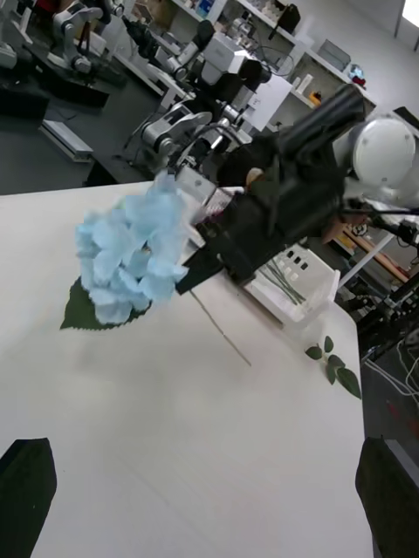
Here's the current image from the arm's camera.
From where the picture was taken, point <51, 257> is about 0.489 m away.
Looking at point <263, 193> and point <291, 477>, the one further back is point <291, 477>.
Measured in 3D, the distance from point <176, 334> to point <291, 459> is 0.240 m.
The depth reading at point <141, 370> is 0.434 m.
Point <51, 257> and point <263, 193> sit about 0.318 m from each other.
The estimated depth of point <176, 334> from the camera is 0.526 m.
